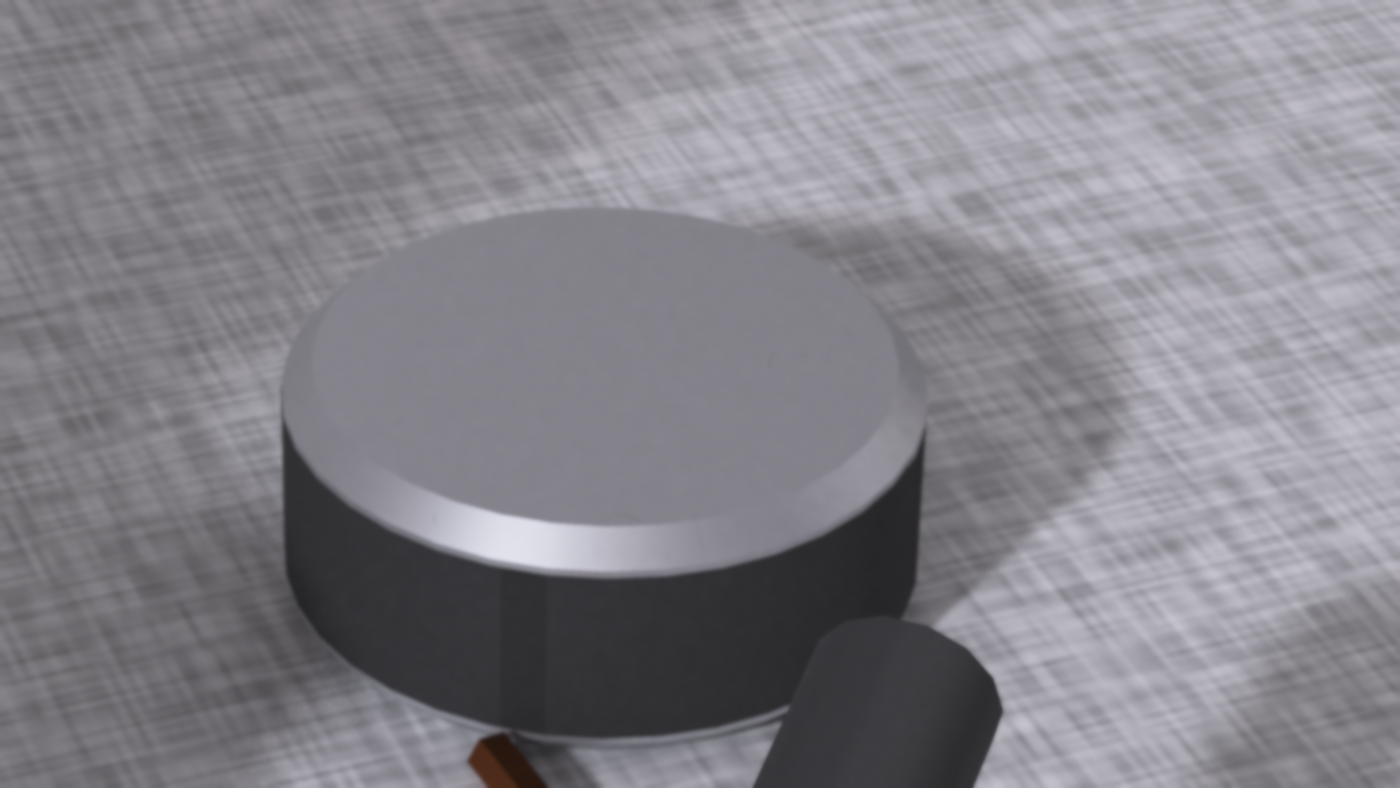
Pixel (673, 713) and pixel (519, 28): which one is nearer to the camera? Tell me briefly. Comparing pixel (673, 713) and pixel (519, 28), the smaller distance from the camera belongs to pixel (673, 713).
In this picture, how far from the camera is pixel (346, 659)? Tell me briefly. Pixel (346, 659) has a depth from the camera of 64.1 cm.
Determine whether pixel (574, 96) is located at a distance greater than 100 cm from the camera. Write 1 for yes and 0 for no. 0
